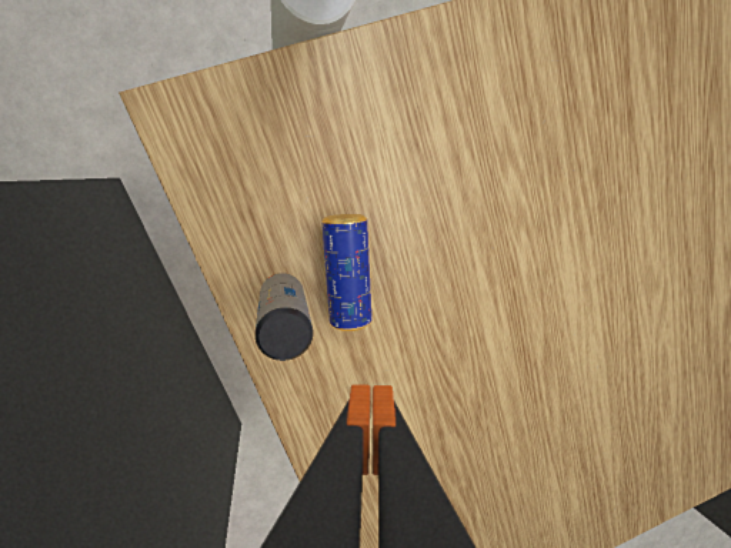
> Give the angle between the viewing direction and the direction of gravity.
20°
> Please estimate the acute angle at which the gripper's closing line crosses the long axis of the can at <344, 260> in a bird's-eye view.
87°
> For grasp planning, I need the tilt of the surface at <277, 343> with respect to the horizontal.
0°
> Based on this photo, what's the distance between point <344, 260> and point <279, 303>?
101 mm
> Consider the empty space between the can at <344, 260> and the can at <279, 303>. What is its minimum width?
27 mm
